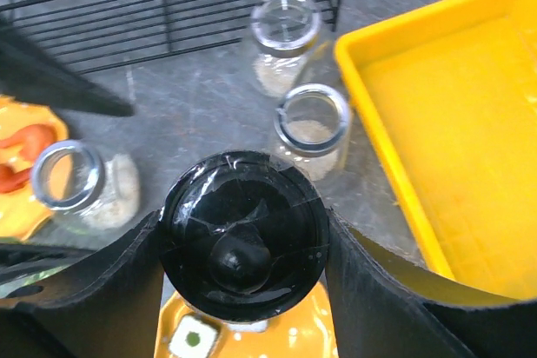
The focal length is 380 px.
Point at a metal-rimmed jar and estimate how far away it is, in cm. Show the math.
Pixel: (288, 29)
Edge pixels: (250, 17), (305, 61)
Size in pixels = sqrt((305 - 250)^2 + (61 - 17)^2) = 70 px
Real size ≈ 7.0 cm
Depth = focal length * real size / size in pixels = 380 * 7.0 / 70 = 38.0 cm
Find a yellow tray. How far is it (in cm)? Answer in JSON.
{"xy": [482, 80], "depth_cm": 44.1}
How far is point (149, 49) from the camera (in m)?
0.49
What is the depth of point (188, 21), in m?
0.50
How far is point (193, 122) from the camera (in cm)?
46.6
